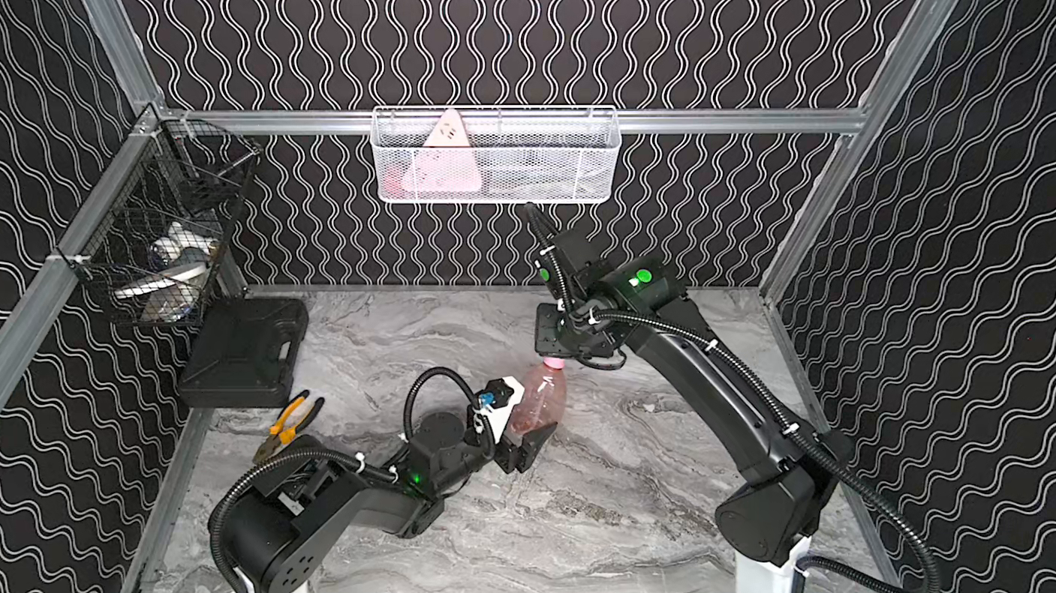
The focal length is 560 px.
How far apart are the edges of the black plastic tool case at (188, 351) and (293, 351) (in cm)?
19.1
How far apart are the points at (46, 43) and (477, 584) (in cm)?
94.1
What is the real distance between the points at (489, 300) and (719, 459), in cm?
54.9
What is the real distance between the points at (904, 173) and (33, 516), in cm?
133.6
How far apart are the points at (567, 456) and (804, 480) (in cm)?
52.9
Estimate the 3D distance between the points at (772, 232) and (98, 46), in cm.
123.5
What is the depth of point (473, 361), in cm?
110.7
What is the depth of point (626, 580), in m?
0.854
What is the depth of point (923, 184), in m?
0.838
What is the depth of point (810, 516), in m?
0.535
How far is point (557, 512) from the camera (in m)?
0.917
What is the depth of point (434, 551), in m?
0.874
